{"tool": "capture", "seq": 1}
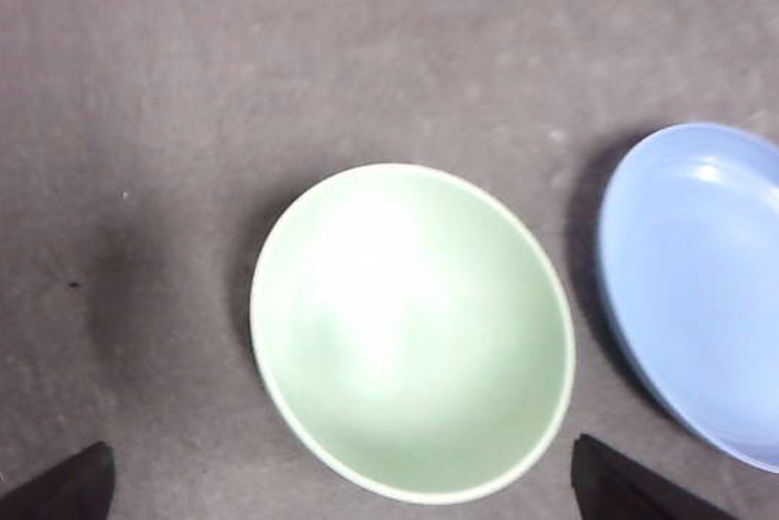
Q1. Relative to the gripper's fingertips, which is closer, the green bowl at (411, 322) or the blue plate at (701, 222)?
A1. The green bowl.

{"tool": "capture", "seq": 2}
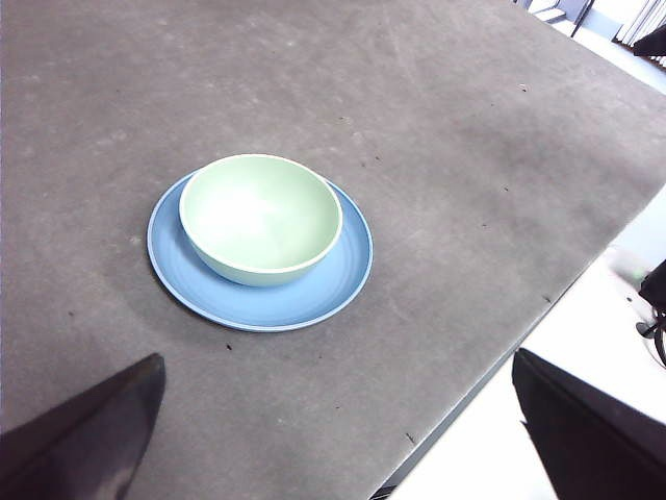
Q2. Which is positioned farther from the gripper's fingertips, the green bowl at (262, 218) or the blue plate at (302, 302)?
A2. The green bowl.

